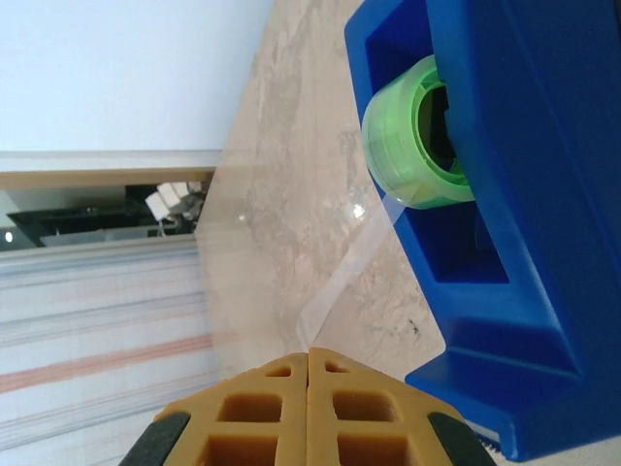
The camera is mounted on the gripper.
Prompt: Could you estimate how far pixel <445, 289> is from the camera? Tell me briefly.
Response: The z-distance from the camera to pixel <445, 289> is 129 millimetres.

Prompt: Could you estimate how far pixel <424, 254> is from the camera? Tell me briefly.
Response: The z-distance from the camera to pixel <424, 254> is 132 millimetres.

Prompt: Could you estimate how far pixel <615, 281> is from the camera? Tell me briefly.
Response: The z-distance from the camera to pixel <615, 281> is 103 millimetres.

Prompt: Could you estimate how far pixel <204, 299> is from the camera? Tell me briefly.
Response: The z-distance from the camera to pixel <204, 299> is 945 millimetres.

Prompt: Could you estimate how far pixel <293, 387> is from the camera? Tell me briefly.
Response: The z-distance from the camera to pixel <293, 387> is 73 millimetres.

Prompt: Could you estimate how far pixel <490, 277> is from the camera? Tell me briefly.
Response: The z-distance from the camera to pixel <490, 277> is 115 millimetres.

